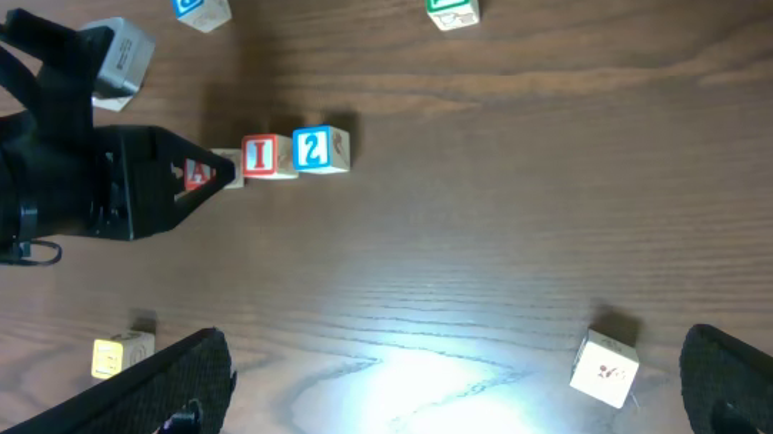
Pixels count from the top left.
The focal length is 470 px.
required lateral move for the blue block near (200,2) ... Left.
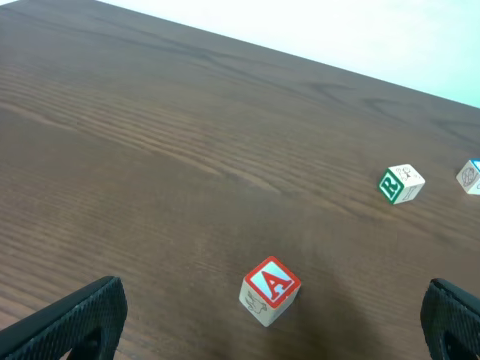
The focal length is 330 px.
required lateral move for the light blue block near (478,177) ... Right.
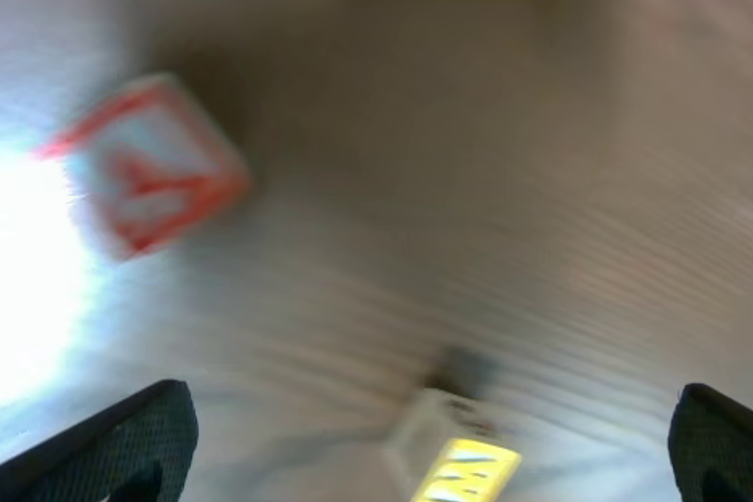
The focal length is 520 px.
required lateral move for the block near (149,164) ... Left.
